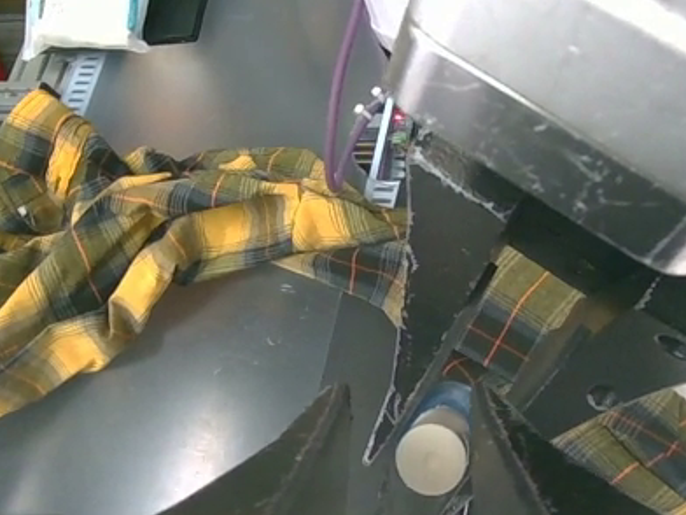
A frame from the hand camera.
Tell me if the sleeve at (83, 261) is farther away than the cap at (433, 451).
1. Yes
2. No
1
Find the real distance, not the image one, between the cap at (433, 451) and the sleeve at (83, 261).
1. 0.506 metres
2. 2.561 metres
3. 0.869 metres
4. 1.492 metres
1
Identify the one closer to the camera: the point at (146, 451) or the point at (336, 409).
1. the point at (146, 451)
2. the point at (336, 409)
2
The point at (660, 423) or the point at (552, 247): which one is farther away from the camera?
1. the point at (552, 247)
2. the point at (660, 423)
2
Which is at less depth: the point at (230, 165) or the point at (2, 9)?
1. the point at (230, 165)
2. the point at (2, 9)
1
